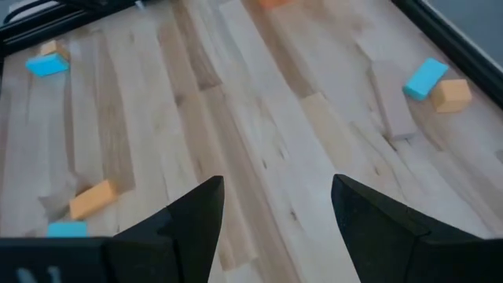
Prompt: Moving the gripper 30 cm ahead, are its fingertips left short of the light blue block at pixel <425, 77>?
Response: no

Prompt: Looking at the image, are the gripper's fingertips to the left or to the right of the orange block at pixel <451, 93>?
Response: left

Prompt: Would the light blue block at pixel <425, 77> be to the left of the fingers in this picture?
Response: no

